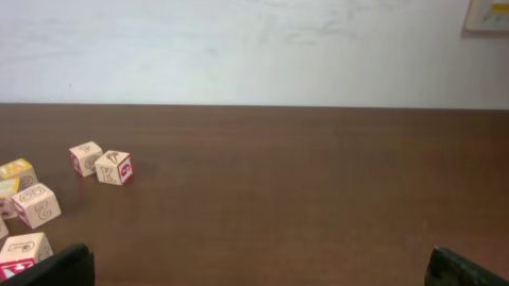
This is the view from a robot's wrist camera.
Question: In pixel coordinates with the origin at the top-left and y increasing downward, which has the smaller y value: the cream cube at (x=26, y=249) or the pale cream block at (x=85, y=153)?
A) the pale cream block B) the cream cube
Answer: A

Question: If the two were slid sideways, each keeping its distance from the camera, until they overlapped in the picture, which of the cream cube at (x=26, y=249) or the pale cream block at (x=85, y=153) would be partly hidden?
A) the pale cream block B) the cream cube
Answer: A

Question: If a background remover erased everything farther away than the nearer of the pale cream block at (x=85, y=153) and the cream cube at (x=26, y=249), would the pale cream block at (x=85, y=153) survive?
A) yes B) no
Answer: B

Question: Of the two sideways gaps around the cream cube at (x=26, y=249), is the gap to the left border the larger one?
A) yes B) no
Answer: B

